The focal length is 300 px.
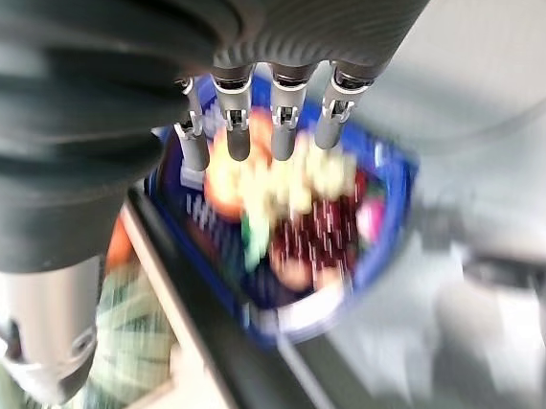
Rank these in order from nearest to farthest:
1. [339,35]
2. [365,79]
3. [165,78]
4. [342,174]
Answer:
[165,78] < [339,35] < [365,79] < [342,174]

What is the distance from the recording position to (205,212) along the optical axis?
62.8 centimetres

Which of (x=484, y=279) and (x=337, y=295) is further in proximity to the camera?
(x=484, y=279)

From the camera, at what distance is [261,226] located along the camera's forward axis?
533 millimetres

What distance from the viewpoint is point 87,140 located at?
0.05 m

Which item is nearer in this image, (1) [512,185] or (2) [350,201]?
(2) [350,201]

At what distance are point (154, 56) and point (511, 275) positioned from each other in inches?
27.94

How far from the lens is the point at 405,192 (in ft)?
1.14

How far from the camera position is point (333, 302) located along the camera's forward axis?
371 mm

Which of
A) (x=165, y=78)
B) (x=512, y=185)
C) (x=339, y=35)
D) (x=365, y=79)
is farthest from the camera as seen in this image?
(x=512, y=185)

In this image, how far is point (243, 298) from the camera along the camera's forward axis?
0.45 m

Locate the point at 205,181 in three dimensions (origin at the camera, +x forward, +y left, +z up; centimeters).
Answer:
(59.1, 13.3, 4.4)

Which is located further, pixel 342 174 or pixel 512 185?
pixel 512 185

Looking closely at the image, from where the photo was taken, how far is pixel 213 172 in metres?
0.57

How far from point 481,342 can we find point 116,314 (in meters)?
0.68

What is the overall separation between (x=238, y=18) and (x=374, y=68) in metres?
0.06

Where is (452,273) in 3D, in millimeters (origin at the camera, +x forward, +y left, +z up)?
(664, -382, -149)

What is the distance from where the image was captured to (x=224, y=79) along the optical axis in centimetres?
13.0

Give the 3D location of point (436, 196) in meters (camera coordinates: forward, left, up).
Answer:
(0.703, -0.362, 0.015)

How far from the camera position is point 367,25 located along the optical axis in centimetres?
7.9

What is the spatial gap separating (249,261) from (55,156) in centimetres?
52.4

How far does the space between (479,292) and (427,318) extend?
0.373ft

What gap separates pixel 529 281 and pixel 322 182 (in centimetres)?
42.8
